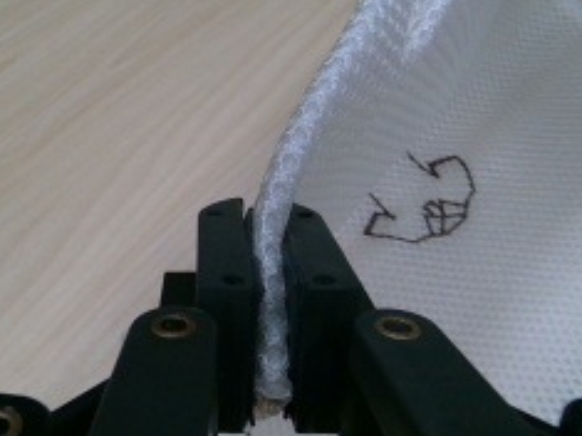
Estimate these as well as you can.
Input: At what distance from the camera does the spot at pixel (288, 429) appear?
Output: Roughly 21.8 cm
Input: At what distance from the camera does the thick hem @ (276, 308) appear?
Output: Roughly 9.5 cm
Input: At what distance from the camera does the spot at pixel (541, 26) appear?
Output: Roughly 32.6 cm
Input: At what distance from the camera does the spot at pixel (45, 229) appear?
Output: Roughly 26.5 cm
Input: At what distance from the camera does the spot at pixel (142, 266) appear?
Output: Roughly 25.5 cm
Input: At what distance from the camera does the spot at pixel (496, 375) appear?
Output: Roughly 22.7 cm
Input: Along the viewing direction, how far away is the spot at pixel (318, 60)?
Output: Roughly 32.0 cm
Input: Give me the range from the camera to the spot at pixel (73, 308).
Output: Roughly 24.4 cm
